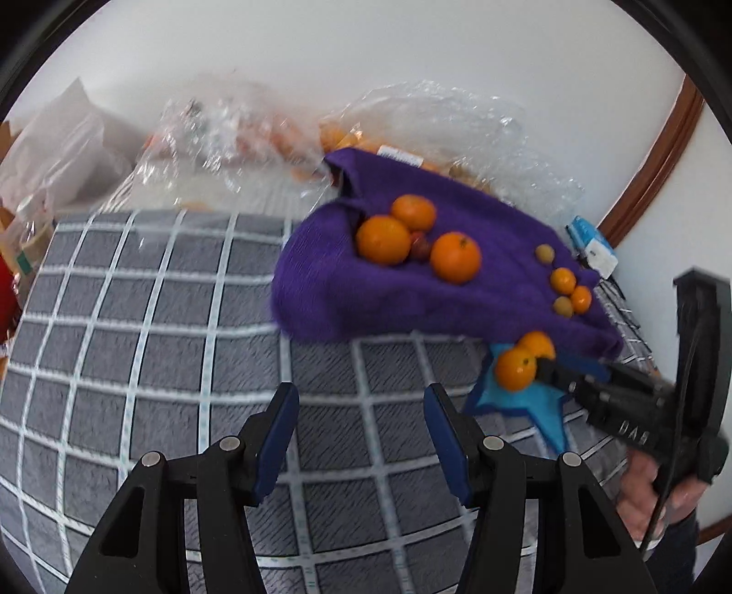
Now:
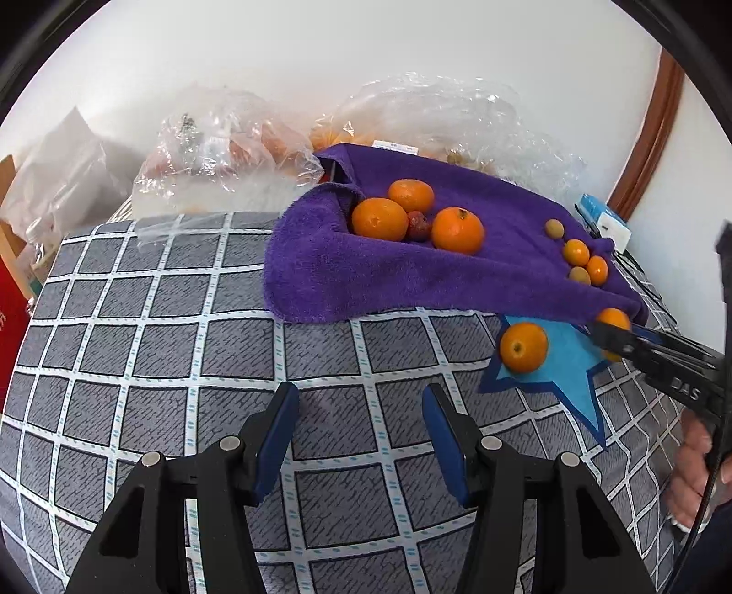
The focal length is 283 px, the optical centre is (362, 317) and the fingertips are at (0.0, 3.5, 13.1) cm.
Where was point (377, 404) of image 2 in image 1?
[373, 423]
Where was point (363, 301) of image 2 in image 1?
[365, 325]
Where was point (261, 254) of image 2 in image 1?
[268, 267]
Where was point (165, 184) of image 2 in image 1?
[168, 174]
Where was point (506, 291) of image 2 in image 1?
[495, 322]
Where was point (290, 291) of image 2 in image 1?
[297, 310]
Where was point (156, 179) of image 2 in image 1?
[159, 168]
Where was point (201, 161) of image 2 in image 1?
[206, 152]
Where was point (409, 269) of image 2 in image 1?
[409, 298]
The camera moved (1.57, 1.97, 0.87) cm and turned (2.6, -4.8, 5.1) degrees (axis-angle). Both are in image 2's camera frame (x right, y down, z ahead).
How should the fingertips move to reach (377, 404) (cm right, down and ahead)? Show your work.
Match in image 1: (373, 423)
Lens distortion: too large to triangulate
Estimated depth ≈ 12.7 cm
Right of the camera ≈ 0.7 cm
Down from the camera ≈ 4.1 cm
Offset = (right, down, depth) - fingertips = (0.7, 4.1, 12.7) - (0.0, 3.5, 13.1) = (0.7, 0.6, -0.4) cm
Would the fingertips close on that exact spot? yes
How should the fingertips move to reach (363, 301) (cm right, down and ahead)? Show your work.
Match in image 1: (365, 325)
Lens distortion: small
Corrected for the turn = (365, 325) rotated by (-2.6, 4.8, -5.1) degrees = (390, 337)
Disparity in y = 337 - 301 = 36 px
Pixels from centre = 337 - 317 = 20 px
Depth = (focal length * move down - pixels from centre * move ahead) / disparity = (283 * 1.97 - 20 * 0.87) / 36 = (557.51 - 17.4) / 36 = 540.11 / 36 = 15.0 cm
Right of the camera = (x - centre x) * depth / focal length = (363 - 362) * 15.0 / 283 = 0.1 cm
Down from the camera = (y - centre y) * depth / focal length = (301 - 317) * 15.0 / 283 = -0.8 cm
Offset = (right, down, depth) - fingertips = (0.1, -0.8, 15.0) - (0.0, 3.5, 13.1) = (0.1, -4.3, 1.9) cm
Would the fingertips close on that exact spot? no
